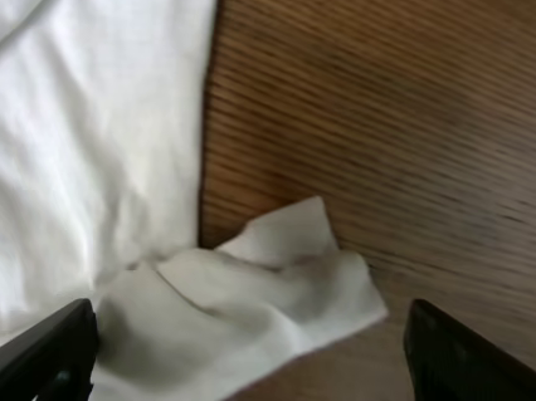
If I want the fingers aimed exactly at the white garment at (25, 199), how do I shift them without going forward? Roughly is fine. left 6 centimetres / up 2 centimetres
